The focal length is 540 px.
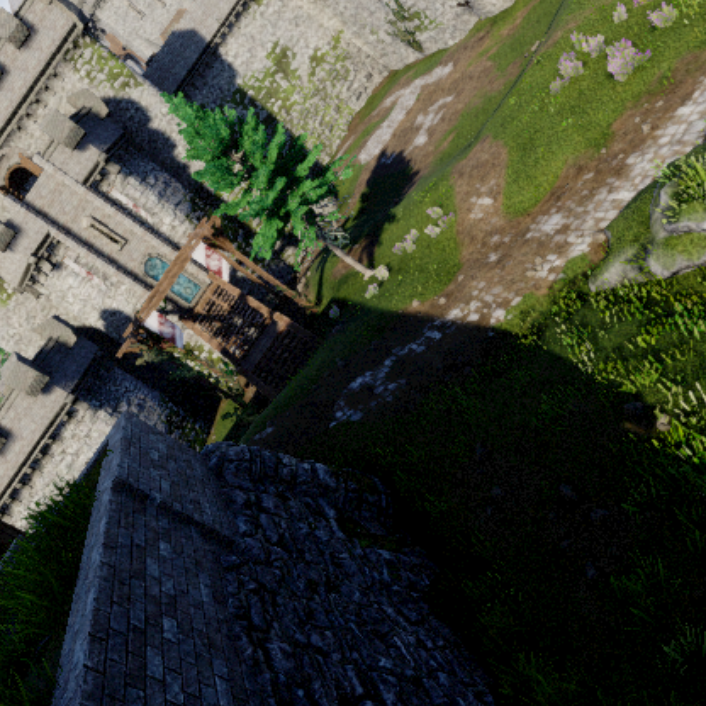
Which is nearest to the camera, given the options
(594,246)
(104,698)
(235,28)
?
(104,698)

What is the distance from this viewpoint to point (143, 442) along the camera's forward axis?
931 cm

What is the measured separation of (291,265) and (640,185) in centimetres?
2514

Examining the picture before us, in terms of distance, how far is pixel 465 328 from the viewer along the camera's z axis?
1676 centimetres

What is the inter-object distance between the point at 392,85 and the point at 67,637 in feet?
145

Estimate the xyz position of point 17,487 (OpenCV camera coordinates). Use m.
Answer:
(-18.36, 7.38, 27.62)

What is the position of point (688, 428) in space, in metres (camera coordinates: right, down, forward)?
(5.13, 1.17, 9.22)

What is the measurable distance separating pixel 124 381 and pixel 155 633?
2862 cm

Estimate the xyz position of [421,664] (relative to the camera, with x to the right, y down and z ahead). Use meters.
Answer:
(0.84, 4.06, 7.31)

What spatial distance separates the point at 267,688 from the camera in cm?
537

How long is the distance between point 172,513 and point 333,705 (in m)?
3.36

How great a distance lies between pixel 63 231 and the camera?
2972 centimetres

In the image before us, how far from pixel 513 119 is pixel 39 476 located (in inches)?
1138

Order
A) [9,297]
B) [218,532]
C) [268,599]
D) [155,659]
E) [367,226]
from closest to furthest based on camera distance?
[155,659], [268,599], [218,532], [367,226], [9,297]

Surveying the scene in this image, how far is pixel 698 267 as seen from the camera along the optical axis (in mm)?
12370

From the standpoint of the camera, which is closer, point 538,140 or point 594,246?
point 594,246

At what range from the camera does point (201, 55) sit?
41183 mm

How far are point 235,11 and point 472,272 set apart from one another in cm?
3593

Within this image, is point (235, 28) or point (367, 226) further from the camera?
point (235, 28)

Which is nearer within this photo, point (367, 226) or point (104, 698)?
point (104, 698)

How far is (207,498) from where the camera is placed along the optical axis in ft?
29.3

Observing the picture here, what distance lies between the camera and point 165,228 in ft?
106

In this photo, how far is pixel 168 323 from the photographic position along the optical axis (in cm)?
2369
